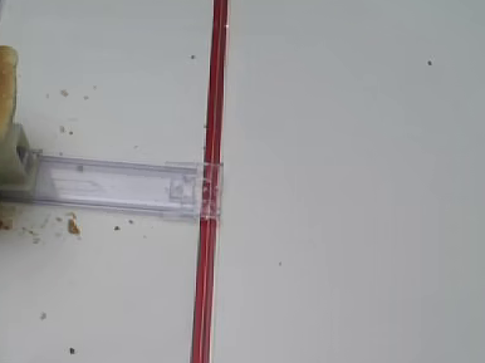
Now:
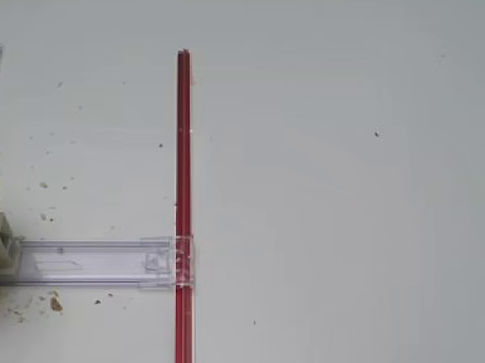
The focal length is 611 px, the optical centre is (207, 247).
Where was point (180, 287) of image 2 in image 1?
[205, 219]
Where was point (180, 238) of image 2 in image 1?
[208, 165]
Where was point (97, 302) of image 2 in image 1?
[116, 228]
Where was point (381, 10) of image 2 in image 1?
out of view
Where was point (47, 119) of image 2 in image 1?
[69, 17]
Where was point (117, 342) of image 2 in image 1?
[136, 273]
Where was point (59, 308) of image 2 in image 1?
[77, 231]
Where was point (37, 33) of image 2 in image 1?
out of view
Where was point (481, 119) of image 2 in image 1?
out of view
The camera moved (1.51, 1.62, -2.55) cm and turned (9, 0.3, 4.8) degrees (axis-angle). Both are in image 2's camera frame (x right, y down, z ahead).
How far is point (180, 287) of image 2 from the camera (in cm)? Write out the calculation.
Same point in image 1: (205, 219)
Lens distortion: small
With the camera's turn undone = (205, 219) rotated by (-9, -0.3, -4.8) degrees = (203, 316)
Parallax in y = 316 - 287 = 29 px
Pixels from centre = 316 - 247 = 69 px
Depth = (focal length * move down - pixels from centre * move ahead) / parallax = (611 * 1.62 - 69 * (-2.55)) / 29 = (989.82 - (-175.95)) / 29 = 1165.77 / 29 = 40.2 cm
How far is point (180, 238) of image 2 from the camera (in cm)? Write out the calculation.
Same point in image 1: (208, 165)
Lens distortion: small
With the camera's turn undone = (208, 165) rotated by (-9, -0.3, -4.8) degrees = (202, 262)
Parallax in y = 262 - 238 = 24 px
Pixels from centre = 262 - 247 = 15 px
Depth = (focal length * move down - pixels from centre * move ahead) / parallax = (611 * 1.62 - 15 * (-2.55)) / 24 = (989.82 - (-38.25)) / 24 = 1028.07 / 24 = 42.8 cm
